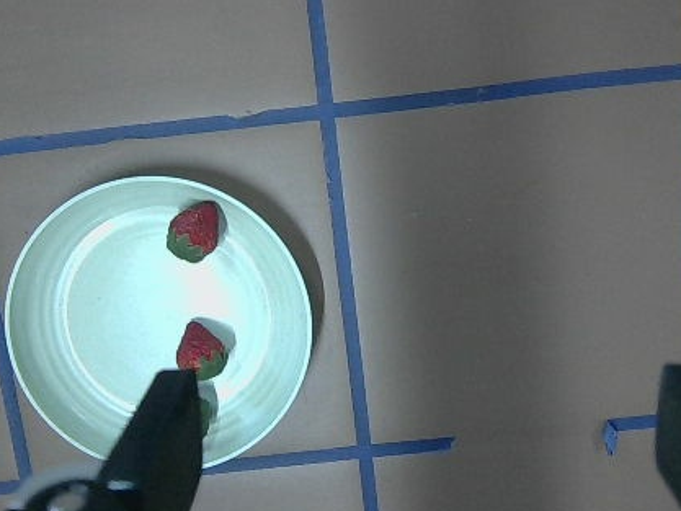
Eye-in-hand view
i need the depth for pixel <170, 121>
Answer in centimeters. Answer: About 49.1cm.
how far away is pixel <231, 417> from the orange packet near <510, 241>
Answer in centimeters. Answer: Not in the image.
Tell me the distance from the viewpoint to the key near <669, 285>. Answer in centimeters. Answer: No key visible.
